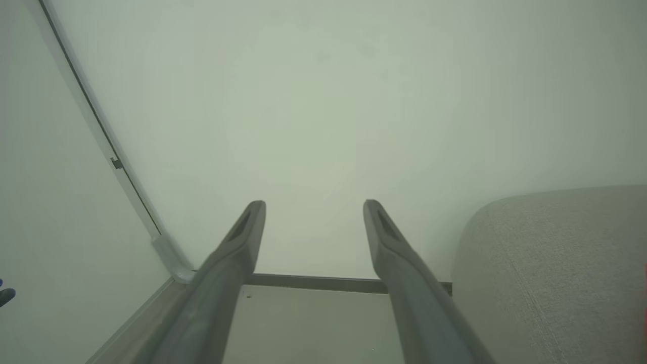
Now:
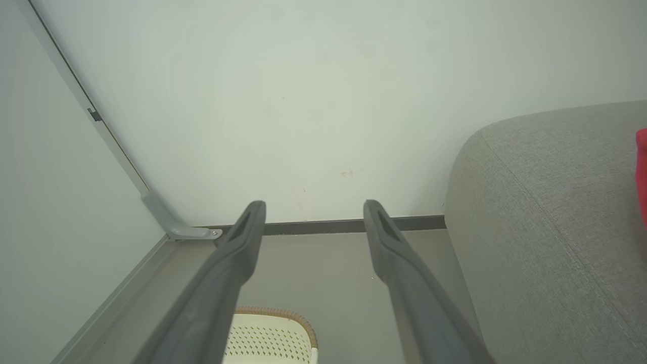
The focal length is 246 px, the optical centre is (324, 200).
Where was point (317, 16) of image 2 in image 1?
[323, 91]
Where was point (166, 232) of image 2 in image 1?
[171, 275]
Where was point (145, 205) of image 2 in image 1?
[154, 247]
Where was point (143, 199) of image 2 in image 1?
[153, 243]
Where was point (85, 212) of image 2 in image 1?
[95, 255]
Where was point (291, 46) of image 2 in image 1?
[299, 115]
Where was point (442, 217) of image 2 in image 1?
[449, 285]
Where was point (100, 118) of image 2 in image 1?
[121, 166]
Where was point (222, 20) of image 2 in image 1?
[235, 90]
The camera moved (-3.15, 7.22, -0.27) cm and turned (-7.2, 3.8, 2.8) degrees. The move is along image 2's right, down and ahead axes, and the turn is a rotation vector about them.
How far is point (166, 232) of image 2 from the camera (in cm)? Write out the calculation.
Same point in image 1: (171, 275)
Lens distortion: small
Corrected for the turn = (171, 275) rotated by (7.2, -3.8, -2.8) degrees = (156, 253)
Parallax in y = 253 − 232 = 21 px
Pixels from centre = 253 − 200 = 53 px
Depth = (focal length × move down − pixels from centre × move ahead) / parallax = (246 × 7.22 − 53 × (-0.27)) / 21 = (1776.12 − (-14.31)) / 21 = 1790.43 / 21 = 85.3 cm
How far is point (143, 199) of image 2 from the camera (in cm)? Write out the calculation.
Same point in image 1: (153, 243)
Lens distortion: small
Corrected for the turn = (153, 243) rotated by (7.2, -3.8, -2.8) degrees = (132, 222)
Parallax in y = 222 − 199 = 23 px
Pixels from centre = 222 − 200 = 22 px
Depth = (focal length × move down − pixels from centre × move ahead) / parallax = (246 × 7.22 − 22 × (-0.27)) / 23 = (1776.12 − (-5.94)) / 23 = 1782.06 / 23 = 77.5 cm
